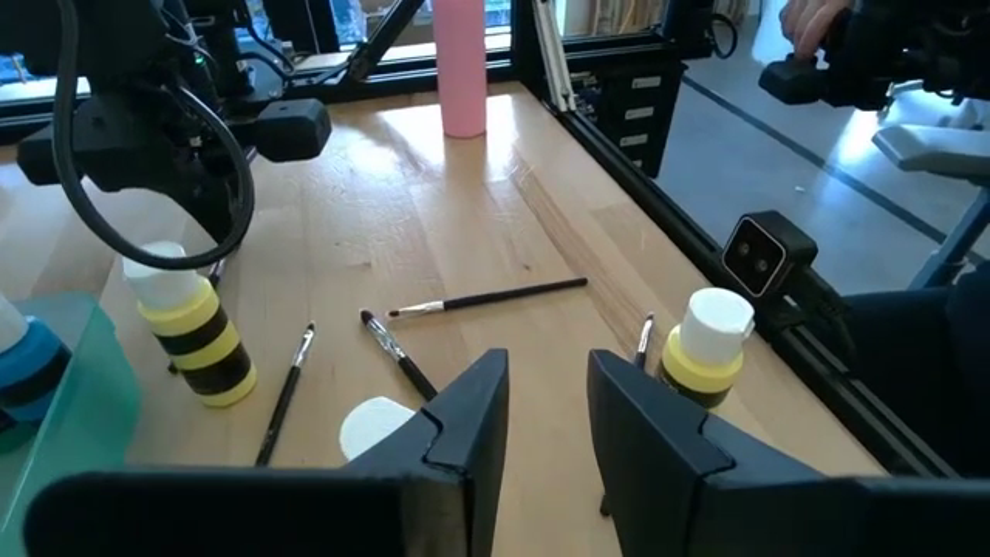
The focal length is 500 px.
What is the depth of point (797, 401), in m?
0.29
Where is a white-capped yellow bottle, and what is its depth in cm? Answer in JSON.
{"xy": [703, 348], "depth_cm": 21.1}
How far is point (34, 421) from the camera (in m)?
0.24
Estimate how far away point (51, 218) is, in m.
0.42
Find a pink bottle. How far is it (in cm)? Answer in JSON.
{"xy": [469, 70], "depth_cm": 48.7}
